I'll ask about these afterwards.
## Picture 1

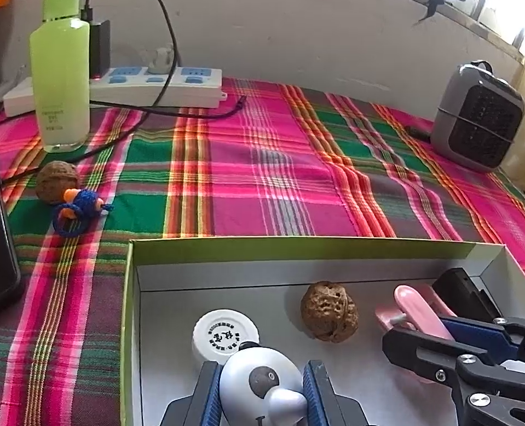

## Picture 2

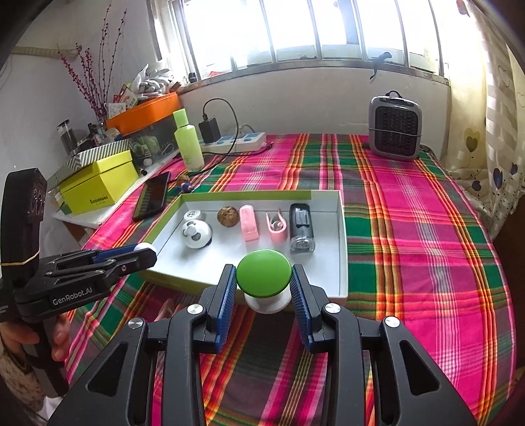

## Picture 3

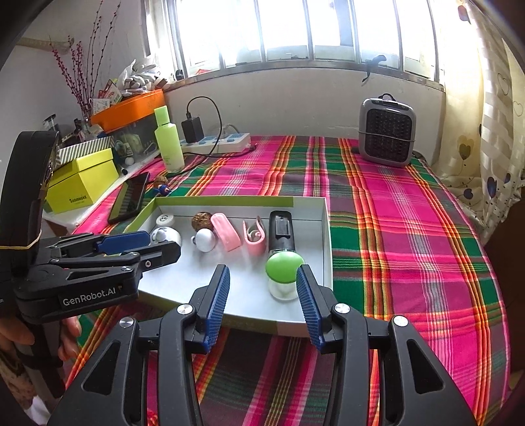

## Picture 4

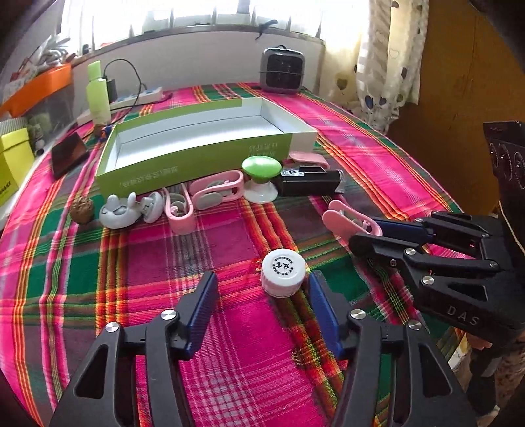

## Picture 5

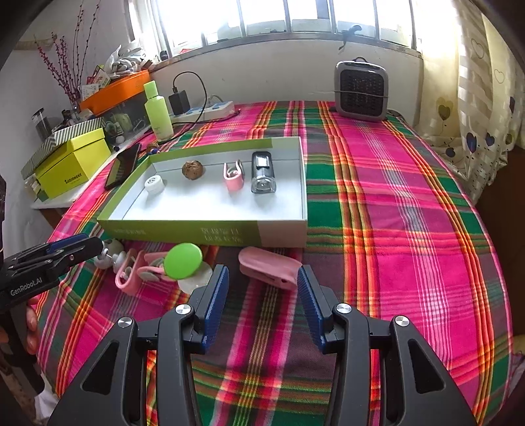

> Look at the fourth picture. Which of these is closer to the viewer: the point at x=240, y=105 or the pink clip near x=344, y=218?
the pink clip near x=344, y=218
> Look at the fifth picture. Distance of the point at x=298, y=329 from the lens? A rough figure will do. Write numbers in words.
twelve centimetres
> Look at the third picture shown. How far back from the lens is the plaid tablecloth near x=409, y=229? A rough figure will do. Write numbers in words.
twenty-one centimetres
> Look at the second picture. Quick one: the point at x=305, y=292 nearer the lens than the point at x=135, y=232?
yes
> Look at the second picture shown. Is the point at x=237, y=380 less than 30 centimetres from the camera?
yes
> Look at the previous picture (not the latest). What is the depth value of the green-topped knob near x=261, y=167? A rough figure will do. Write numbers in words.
sixteen centimetres
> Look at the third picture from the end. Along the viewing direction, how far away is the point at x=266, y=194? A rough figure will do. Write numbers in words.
thirty centimetres
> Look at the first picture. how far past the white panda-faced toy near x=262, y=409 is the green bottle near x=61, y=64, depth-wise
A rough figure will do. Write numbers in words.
eleven centimetres
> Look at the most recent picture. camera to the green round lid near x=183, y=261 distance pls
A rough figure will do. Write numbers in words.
fourteen centimetres
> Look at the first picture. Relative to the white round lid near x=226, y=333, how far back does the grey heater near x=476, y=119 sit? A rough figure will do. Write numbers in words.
twenty-two centimetres
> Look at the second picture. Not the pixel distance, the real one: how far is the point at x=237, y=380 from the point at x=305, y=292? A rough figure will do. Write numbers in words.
eleven centimetres
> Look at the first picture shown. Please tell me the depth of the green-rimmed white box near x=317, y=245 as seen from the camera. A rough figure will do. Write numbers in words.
sixteen centimetres
